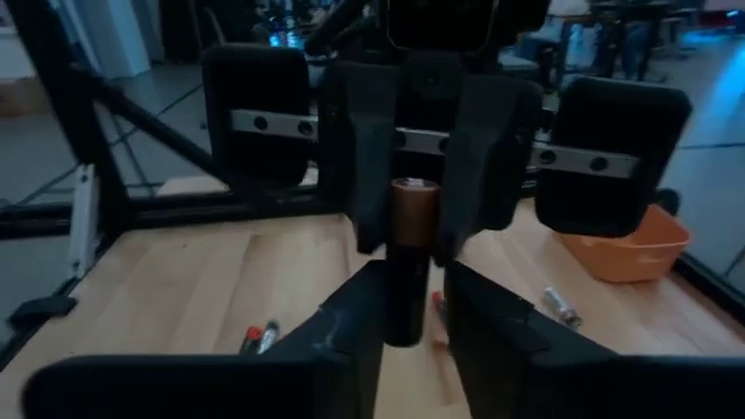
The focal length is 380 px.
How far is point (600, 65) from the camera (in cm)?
444.3
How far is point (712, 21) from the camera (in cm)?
462.1
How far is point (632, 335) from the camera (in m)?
0.366
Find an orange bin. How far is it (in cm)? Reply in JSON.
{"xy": [634, 257], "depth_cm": 40.4}
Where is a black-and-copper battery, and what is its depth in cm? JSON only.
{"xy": [414, 192], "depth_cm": 10.0}
